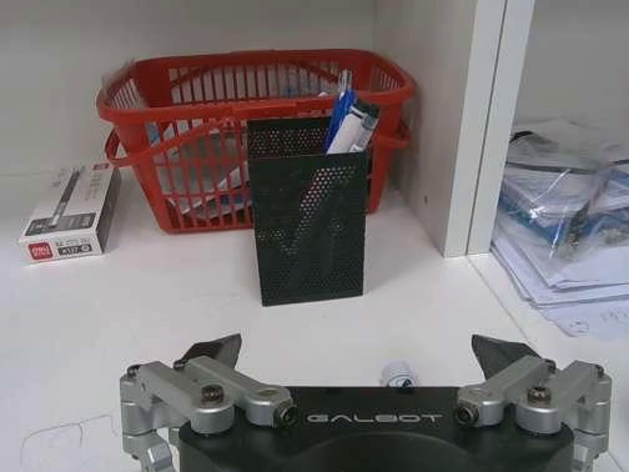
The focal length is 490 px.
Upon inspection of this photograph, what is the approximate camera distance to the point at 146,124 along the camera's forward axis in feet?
1.160

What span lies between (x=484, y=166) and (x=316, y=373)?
188 mm

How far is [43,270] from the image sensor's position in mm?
384

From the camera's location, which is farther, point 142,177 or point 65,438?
point 142,177

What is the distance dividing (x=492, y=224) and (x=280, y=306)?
174mm

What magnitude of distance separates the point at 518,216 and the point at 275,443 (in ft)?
1.075

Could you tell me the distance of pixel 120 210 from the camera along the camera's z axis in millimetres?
463

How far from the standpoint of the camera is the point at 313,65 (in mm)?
508

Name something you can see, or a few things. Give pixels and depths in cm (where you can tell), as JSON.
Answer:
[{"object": "black mesh pen holder", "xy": [312, 210]}, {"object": "red basket", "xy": [190, 103]}, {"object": "small box", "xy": [69, 215], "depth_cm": 41.1}]

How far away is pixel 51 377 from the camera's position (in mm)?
292

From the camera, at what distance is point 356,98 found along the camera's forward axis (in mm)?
324

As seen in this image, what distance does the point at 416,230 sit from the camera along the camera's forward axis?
0.420m

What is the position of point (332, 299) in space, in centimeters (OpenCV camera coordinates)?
(1.3, 4.4, 34.4)

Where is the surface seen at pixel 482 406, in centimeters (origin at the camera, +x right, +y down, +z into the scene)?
(4.1, 4.2, 11.9)

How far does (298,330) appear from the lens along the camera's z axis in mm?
319

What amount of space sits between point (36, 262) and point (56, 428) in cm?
17.6

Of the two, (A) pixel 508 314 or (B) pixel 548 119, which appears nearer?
(A) pixel 508 314

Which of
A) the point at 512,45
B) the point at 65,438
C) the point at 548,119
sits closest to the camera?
the point at 65,438
